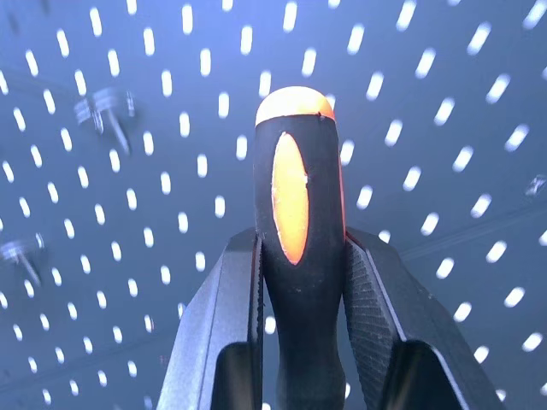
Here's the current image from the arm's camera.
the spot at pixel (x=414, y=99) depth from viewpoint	0.139 m
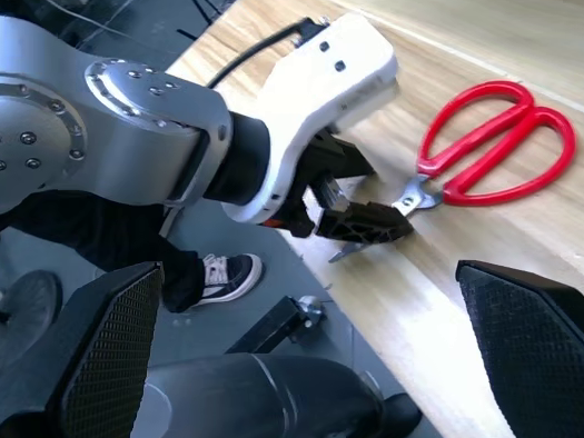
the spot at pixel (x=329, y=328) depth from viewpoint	1.003 m
